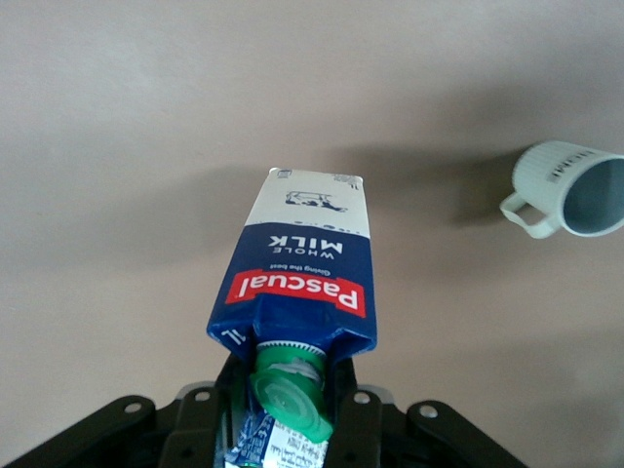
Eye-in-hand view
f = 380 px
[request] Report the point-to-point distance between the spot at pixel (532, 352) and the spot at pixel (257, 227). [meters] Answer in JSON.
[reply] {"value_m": 0.543}
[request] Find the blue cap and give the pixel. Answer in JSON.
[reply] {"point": null}
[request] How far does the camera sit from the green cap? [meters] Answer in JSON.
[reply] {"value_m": 0.130}
